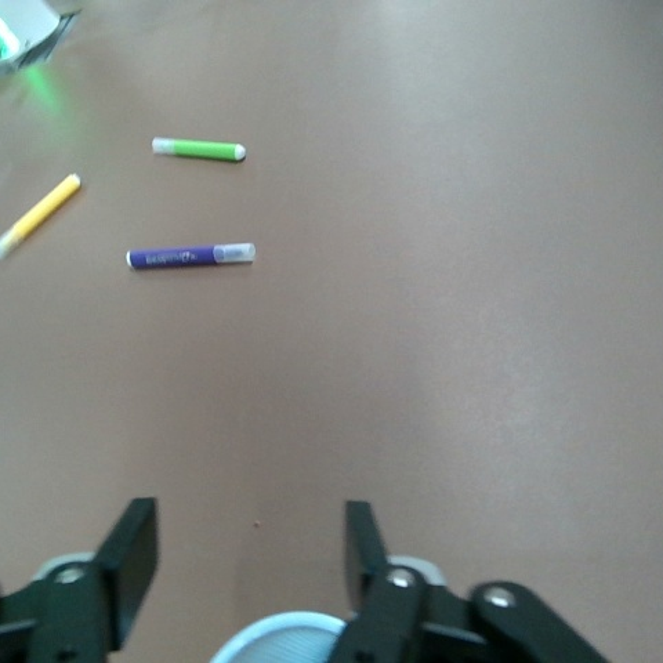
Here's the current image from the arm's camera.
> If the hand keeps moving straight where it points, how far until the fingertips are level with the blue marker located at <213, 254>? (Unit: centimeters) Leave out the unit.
33.1
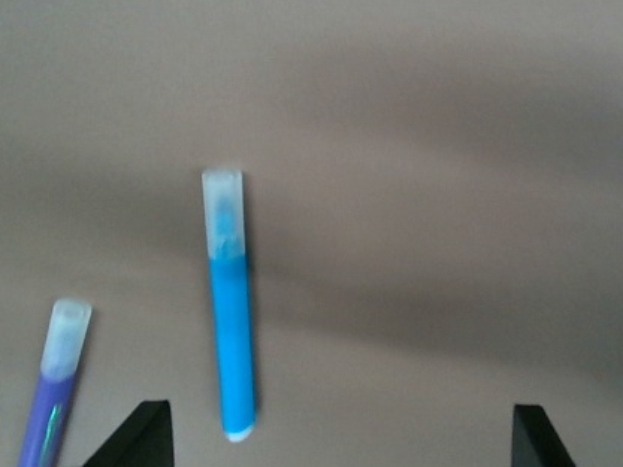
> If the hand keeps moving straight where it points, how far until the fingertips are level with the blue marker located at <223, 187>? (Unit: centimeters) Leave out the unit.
7.4
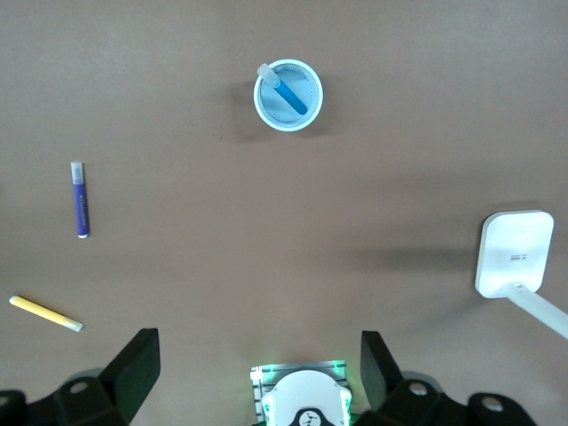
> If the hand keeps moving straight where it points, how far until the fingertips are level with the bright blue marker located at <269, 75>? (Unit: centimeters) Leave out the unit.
29.6
